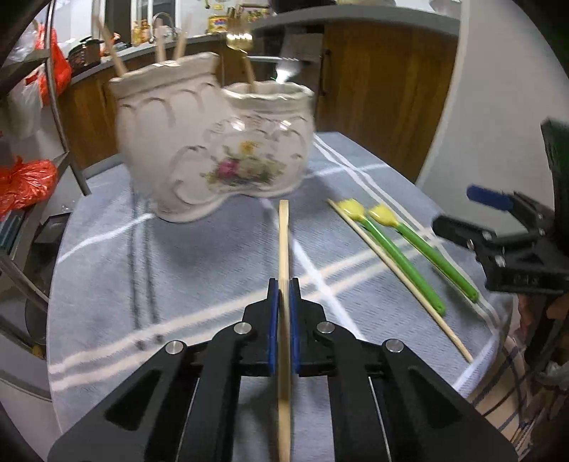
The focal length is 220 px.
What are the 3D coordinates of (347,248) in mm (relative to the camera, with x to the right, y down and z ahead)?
(54, 12, 173)

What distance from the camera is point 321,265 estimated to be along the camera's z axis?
0.160 m

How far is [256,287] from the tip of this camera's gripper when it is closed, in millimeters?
23

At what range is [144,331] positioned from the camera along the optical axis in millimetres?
114

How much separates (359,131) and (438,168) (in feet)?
0.955

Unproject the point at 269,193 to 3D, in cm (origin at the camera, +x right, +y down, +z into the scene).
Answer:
(-1.2, -3.8, 21.1)

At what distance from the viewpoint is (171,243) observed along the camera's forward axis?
16.6 cm

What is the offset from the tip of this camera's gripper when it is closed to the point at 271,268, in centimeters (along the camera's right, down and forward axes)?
(-0.7, -1.0, 2.7)

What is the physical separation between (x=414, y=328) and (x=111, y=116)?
1707 mm

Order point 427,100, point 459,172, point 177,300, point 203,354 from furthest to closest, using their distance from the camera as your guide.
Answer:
1. point 427,100
2. point 459,172
3. point 177,300
4. point 203,354

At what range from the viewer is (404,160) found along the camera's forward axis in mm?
411

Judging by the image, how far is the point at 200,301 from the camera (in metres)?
0.135

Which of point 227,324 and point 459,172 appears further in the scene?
point 459,172

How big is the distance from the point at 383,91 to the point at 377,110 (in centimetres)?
5.3

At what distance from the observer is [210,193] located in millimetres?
177

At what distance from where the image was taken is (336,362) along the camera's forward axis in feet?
0.198

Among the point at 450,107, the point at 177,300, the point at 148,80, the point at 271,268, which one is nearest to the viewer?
the point at 148,80

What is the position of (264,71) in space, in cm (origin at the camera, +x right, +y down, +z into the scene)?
(-7.4, -70.3, 76.1)

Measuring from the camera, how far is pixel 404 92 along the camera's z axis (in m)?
0.331

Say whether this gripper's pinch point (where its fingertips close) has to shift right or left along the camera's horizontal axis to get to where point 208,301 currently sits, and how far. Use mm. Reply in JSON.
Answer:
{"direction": "left", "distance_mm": 48}

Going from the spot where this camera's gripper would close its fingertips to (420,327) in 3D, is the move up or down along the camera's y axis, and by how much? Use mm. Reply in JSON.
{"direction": "down", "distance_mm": 33}

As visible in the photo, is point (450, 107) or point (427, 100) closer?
point (450, 107)

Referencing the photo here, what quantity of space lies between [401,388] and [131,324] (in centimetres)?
15.6

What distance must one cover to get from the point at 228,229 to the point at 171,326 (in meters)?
0.093

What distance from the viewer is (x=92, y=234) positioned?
0.163 meters

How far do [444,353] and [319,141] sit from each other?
0.987ft
